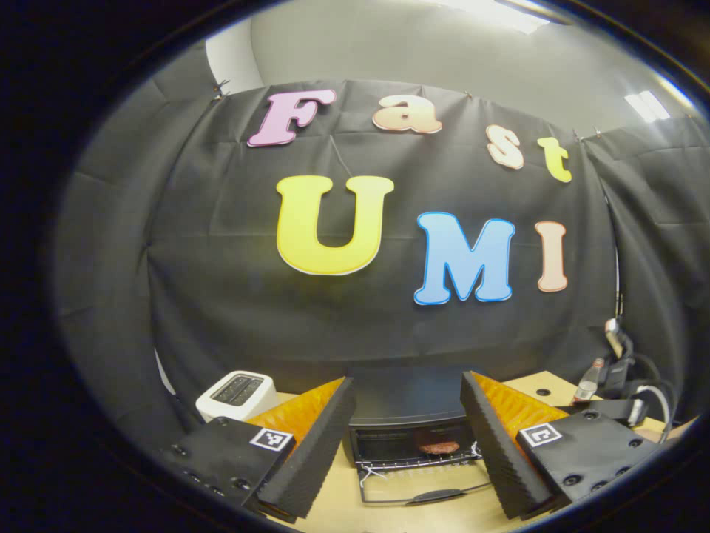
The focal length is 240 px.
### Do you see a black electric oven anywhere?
yes

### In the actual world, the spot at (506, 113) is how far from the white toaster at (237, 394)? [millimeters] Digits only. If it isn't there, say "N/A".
1410

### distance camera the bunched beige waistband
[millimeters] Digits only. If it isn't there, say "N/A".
N/A

